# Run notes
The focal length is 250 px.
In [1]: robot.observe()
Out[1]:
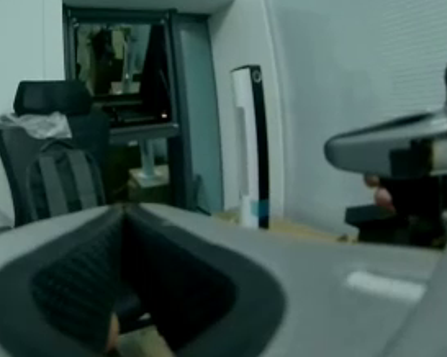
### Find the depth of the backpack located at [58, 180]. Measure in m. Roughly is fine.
0.7 m

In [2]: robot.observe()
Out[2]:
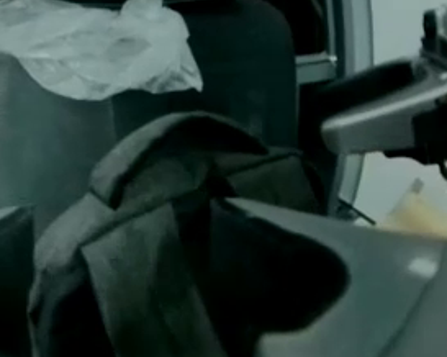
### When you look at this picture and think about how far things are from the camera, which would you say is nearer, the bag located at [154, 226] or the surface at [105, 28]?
the bag located at [154, 226]

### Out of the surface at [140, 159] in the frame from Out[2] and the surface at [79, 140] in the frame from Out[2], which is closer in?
the surface at [140, 159] in the frame from Out[2]

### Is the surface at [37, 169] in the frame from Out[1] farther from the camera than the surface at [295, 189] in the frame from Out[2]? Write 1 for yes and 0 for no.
1

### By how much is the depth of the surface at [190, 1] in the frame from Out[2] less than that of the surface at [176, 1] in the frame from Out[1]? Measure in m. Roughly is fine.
1.0 m

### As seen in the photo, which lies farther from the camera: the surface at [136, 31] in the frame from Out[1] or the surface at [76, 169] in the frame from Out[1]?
the surface at [136, 31] in the frame from Out[1]

